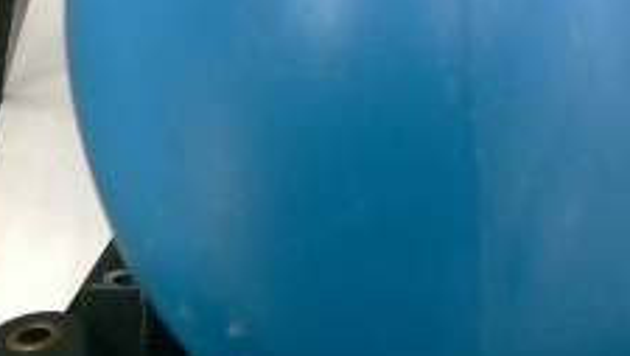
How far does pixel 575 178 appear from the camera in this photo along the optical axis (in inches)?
1.95

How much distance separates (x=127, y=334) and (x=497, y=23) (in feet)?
0.190

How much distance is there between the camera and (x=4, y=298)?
27.4 cm

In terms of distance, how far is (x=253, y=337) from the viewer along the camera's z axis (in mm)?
52

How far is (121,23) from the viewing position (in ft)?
0.173

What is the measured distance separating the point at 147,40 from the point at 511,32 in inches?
1.15

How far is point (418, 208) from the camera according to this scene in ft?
0.158

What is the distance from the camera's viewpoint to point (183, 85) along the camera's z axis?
0.050 metres

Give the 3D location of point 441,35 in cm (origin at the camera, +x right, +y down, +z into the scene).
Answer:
(0.9, -1.1, 4.6)

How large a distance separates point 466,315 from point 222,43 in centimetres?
3.0

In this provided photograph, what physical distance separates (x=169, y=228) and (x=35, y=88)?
0.385 m

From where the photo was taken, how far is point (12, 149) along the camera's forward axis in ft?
1.140

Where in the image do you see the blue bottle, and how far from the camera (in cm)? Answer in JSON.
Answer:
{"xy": [407, 138], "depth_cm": 4.7}

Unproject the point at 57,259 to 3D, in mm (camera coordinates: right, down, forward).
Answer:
(-127, 40, 291)

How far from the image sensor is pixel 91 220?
1.022 feet
